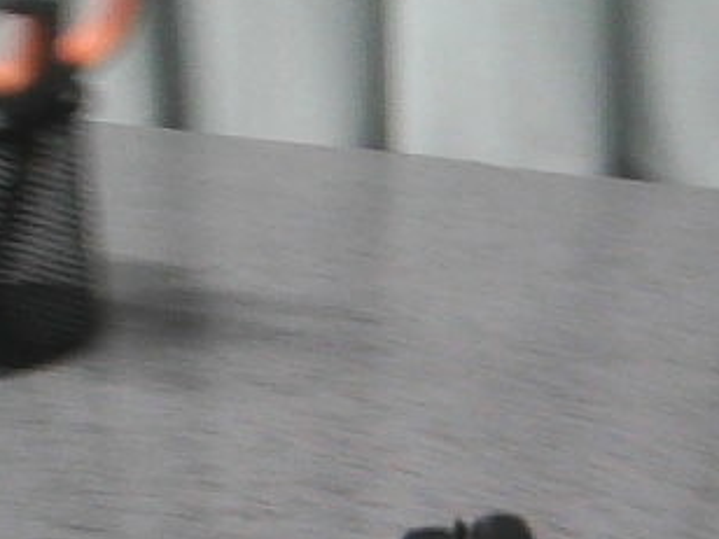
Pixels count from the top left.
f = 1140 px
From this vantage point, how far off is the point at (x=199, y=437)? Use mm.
~400 millimeters
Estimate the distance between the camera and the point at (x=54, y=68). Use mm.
~398 millimeters
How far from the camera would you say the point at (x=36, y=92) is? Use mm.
~398 millimeters
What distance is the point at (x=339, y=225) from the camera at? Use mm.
~579 millimeters
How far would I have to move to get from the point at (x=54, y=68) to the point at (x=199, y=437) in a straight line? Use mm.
~133 millimeters
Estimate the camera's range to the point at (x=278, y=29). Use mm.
~677 millimeters
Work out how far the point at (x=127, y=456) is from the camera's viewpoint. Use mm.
~391 millimeters
